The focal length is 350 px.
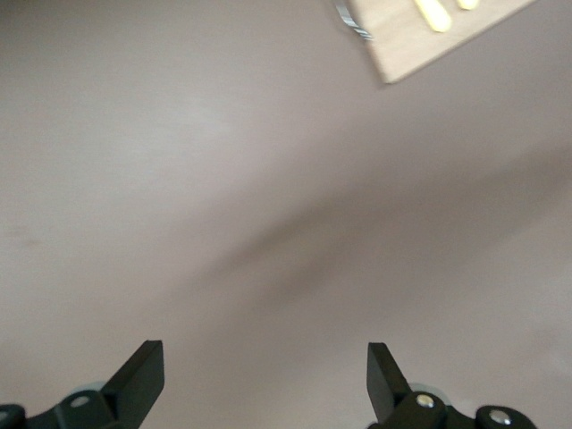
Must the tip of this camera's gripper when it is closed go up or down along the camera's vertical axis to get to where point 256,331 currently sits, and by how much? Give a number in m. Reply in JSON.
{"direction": "down", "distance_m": 0.102}

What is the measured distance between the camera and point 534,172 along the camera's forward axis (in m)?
0.523

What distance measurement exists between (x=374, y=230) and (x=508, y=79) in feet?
0.939

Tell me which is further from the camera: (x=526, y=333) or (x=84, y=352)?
(x=526, y=333)

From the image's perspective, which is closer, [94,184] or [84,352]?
[94,184]

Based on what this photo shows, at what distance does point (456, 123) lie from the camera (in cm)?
48.9

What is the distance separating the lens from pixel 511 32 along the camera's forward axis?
1.556 feet

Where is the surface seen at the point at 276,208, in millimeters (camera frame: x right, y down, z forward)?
(-16, -13, 474)

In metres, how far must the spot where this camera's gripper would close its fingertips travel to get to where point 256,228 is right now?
0.317

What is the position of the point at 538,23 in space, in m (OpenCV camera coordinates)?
(0.346, -0.270, 0.477)

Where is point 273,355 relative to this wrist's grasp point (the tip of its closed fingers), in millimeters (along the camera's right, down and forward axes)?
(-13, 143, 353)

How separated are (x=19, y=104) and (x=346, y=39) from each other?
0.405 m

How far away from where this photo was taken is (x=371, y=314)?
1.733 feet

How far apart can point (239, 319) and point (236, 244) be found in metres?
0.112

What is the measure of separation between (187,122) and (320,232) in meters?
0.230

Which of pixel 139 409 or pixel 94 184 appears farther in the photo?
pixel 94 184

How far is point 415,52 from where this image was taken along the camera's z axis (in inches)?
17.49

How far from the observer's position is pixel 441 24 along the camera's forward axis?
0.437 meters

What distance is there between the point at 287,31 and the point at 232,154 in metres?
0.168

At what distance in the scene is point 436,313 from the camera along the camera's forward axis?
0.546 m

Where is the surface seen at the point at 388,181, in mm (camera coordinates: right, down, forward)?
(141, -52, 491)

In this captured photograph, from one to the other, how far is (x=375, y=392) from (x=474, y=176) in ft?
1.518

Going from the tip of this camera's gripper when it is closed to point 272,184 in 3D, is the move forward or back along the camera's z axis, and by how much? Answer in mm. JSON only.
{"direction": "forward", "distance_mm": 303}

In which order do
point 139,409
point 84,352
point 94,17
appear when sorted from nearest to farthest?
point 139,409
point 94,17
point 84,352

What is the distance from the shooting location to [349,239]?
1.638 feet

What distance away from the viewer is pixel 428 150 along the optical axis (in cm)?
49.1

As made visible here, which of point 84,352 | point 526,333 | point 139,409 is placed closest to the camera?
point 139,409
